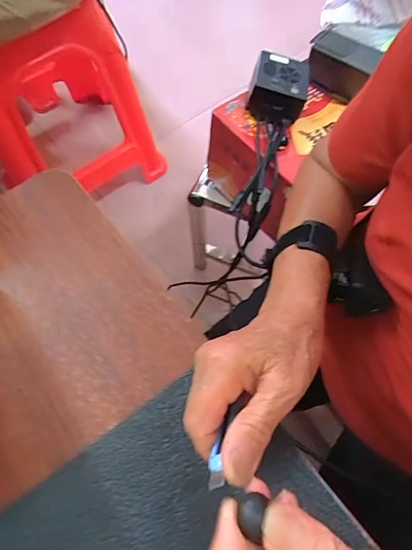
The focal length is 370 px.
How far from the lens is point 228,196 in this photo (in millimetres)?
658

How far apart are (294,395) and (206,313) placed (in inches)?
26.33

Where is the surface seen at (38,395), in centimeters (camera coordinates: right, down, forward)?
(-14.0, 10.1, 31.0)

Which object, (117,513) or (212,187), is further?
(212,187)

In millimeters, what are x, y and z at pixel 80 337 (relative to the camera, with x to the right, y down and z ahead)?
(-114, 56, 336)

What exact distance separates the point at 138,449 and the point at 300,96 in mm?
458

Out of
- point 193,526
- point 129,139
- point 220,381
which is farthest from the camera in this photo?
point 129,139

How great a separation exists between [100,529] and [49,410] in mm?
97

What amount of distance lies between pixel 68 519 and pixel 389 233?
1.024 ft

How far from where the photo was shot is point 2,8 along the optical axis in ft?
1.728

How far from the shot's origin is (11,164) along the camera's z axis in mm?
844

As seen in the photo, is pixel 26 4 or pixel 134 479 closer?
pixel 134 479

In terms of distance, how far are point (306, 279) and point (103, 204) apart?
0.832 meters

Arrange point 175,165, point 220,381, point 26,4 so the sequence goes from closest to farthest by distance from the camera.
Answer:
point 220,381, point 26,4, point 175,165

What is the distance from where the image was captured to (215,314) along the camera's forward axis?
0.883 m

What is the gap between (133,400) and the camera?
1.006 ft

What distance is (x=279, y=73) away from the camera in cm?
49.9

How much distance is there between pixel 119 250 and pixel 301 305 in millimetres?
195

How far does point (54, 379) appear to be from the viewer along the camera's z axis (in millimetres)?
318

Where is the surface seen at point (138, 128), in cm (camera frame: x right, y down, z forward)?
(-17.6, -38.0, 96.6)

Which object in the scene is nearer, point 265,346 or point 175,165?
point 265,346

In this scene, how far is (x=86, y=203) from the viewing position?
1.289 feet

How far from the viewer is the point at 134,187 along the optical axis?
3.369 feet
